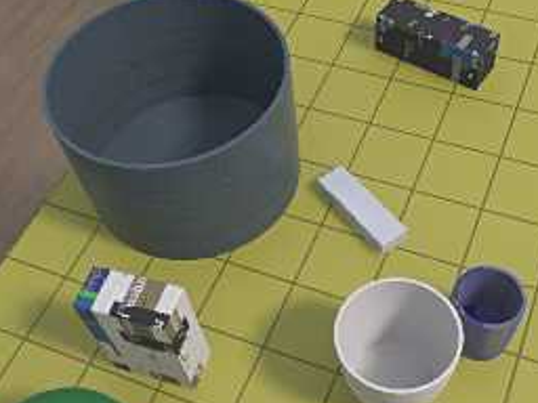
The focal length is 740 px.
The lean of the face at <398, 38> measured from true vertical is 1°.
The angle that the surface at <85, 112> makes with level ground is 90°.
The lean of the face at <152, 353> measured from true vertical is 0°.
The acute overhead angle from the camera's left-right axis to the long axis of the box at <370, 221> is 55°.
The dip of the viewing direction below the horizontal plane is 53°.
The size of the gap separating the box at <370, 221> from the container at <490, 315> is 48 mm.
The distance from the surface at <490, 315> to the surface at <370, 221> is 77 mm.
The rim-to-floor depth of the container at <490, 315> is 30 mm.
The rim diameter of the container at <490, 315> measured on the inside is 28 mm.
